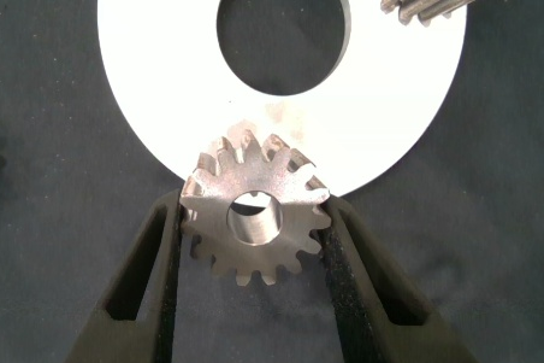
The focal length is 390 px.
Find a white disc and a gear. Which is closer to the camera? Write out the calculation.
White disc: at (354, 122), depth ~ 15.6 cm
Gear: at (253, 236), depth ~ 11.1 cm
Depths: 11.1 < 15.6
Answer: gear
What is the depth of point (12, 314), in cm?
17.3
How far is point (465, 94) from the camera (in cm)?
15.9
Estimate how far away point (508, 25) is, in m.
0.155
